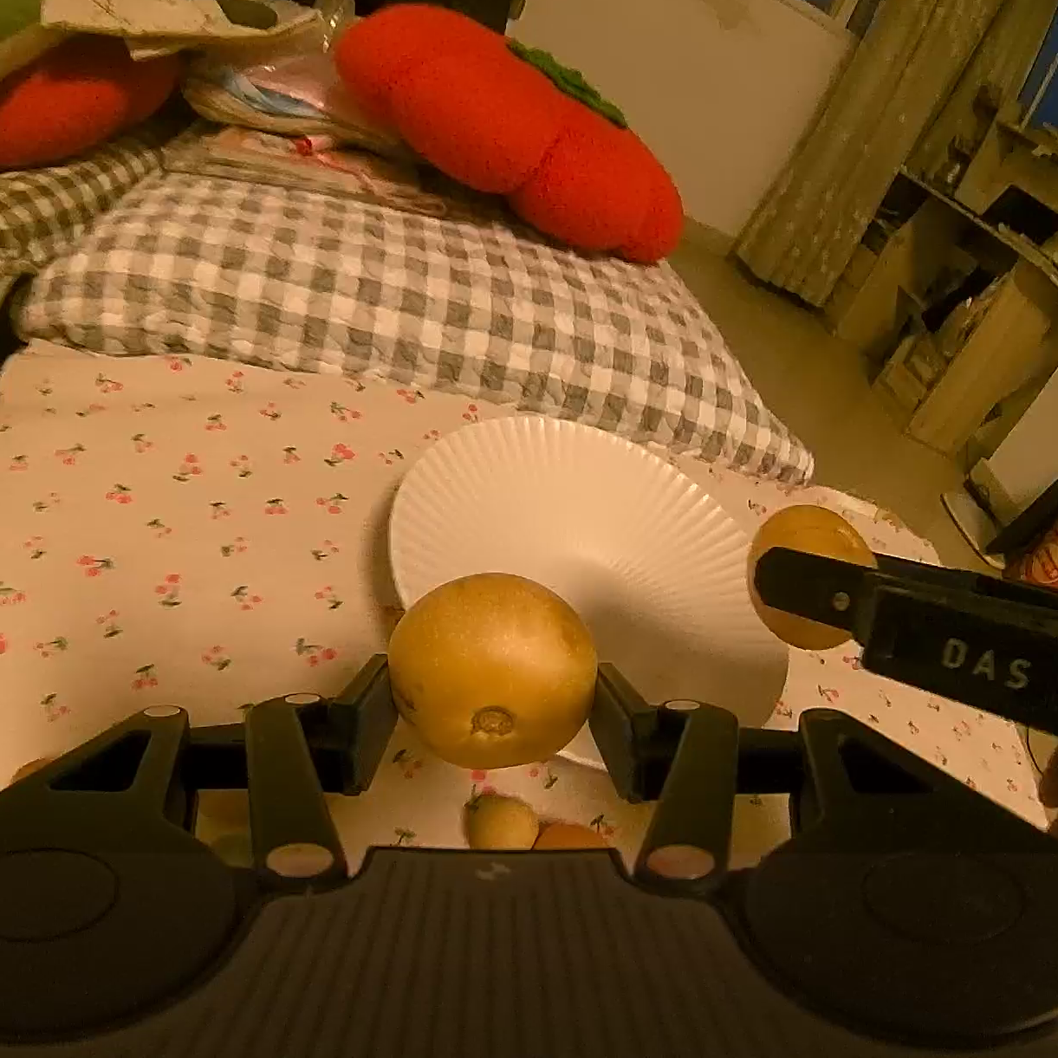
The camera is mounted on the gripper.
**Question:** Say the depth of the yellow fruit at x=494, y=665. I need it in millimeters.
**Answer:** 131

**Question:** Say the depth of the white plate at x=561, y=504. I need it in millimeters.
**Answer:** 364

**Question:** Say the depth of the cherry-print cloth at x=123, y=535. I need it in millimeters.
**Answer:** 283

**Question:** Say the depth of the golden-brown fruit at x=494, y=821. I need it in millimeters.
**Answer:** 233

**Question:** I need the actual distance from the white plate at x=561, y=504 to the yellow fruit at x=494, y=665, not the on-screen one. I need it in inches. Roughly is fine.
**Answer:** 9

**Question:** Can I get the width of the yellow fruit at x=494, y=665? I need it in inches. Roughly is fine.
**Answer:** 2

